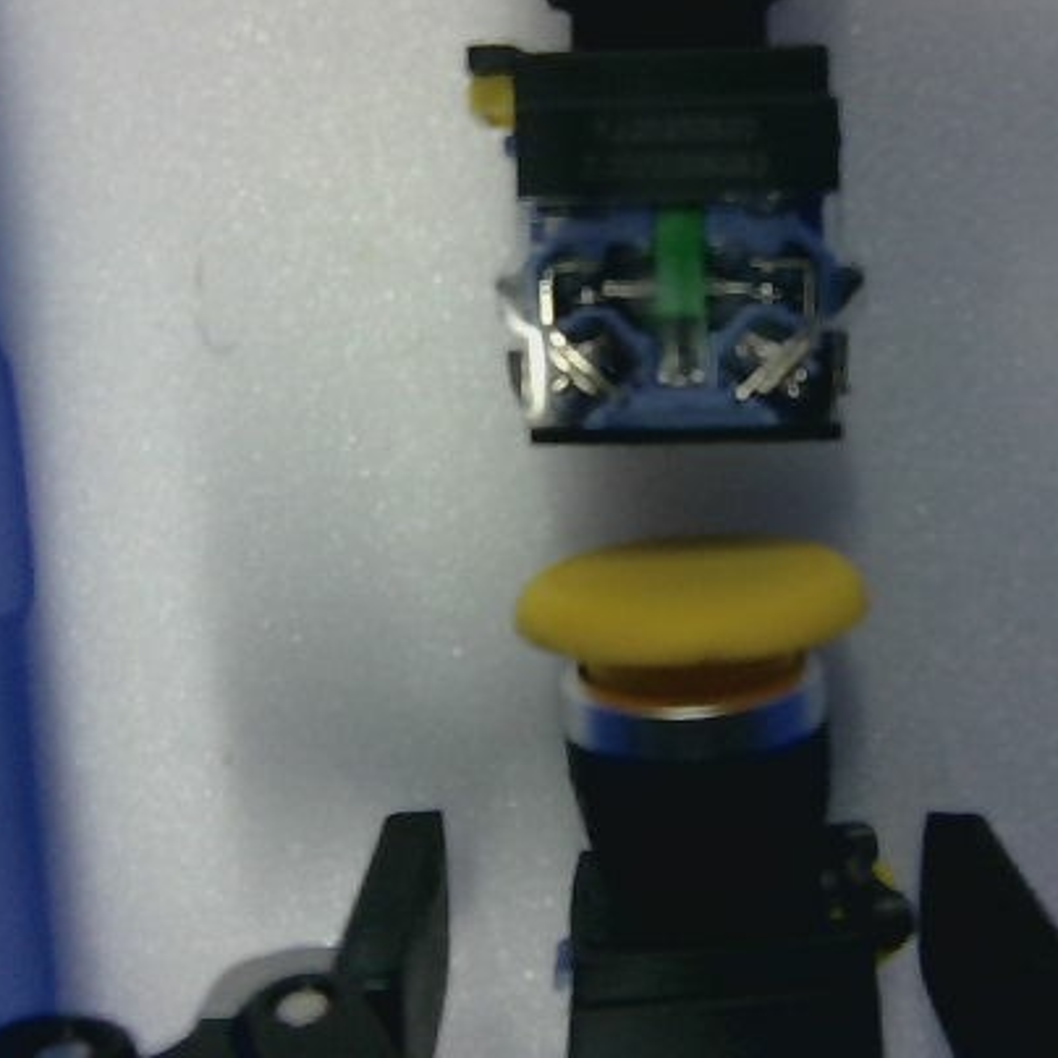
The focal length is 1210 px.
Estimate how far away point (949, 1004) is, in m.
0.15
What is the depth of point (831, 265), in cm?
12.3
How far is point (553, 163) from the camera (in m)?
0.12
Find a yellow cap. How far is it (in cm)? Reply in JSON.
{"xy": [679, 601], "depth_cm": 12.9}
